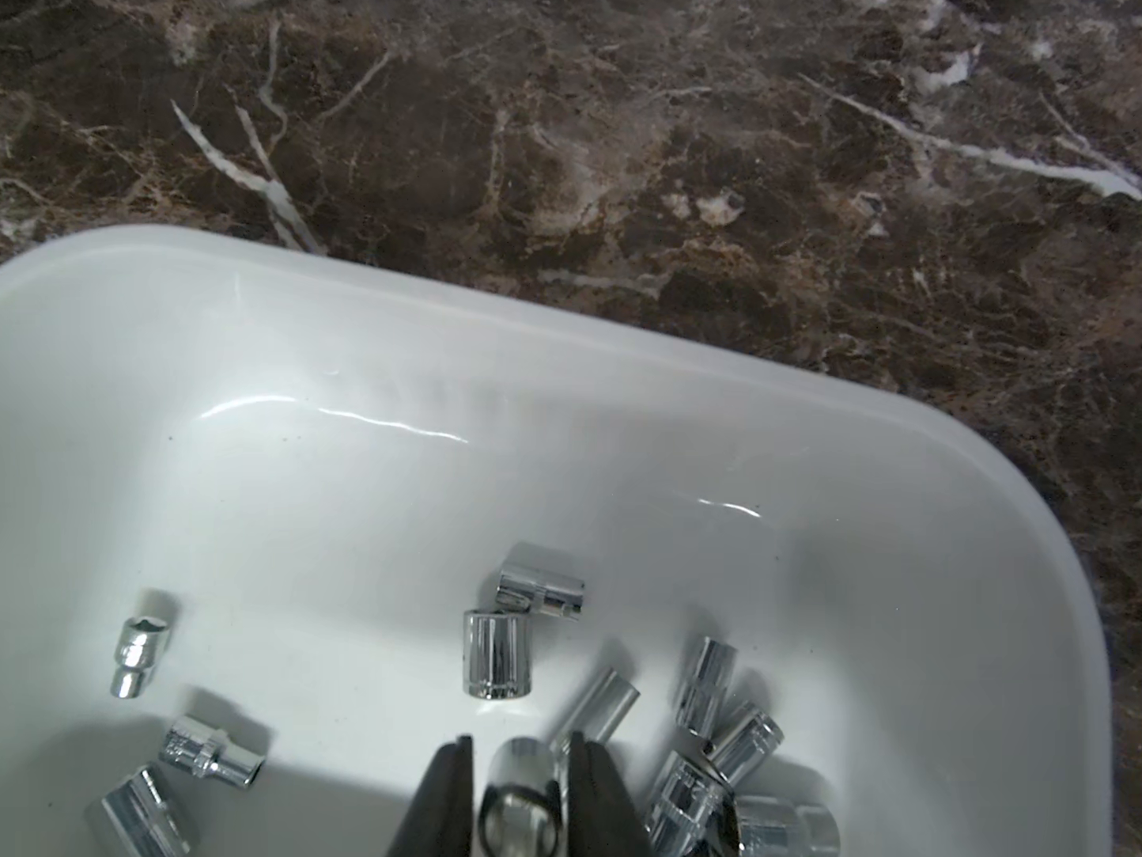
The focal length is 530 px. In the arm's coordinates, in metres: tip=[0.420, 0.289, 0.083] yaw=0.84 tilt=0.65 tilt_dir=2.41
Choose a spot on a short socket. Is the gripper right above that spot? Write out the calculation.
Short socket: at (497, 635)
Where the gripper would land: (517, 760)
Gap right in the image ≈ -0.006 m
Gap up in the image ≈ 0.013 m
Image right, in the arm's axes = (cos(yaw), sin(yaw)) = (cos(0.84), sin(0.84)) = (0.667, 0.745)
Image up, in the arm's axes = (-sin(yaw), cos(yaw)) = (-0.745, 0.667)
Move = gap right × image right + gap up × image up = -0.006 × (0.667, 0.745) + 0.013 × (-0.745, 0.667) = (-0.014, 0.004) m
New position = tip + move = (0.420, 0.289) + (-0.014, 0.004) = (0.406, 0.293) m
Distance to move = √((-0.014)² + 0.004²) = 0.015 m
Lined up (within 0.02 m)? 0.015 < 0.02, so yes
